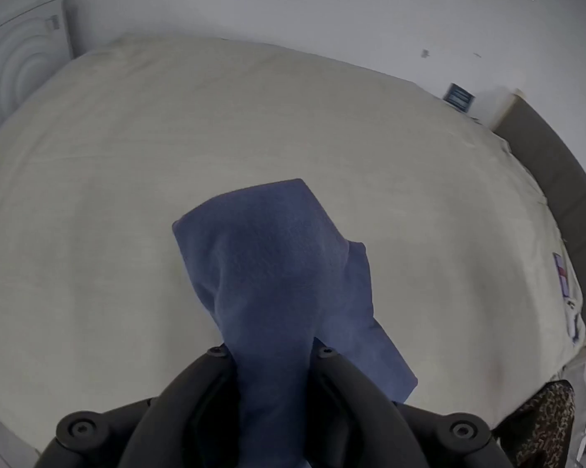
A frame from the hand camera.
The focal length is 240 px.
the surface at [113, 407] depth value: 139mm
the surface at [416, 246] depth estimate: 326mm
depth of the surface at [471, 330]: 277mm
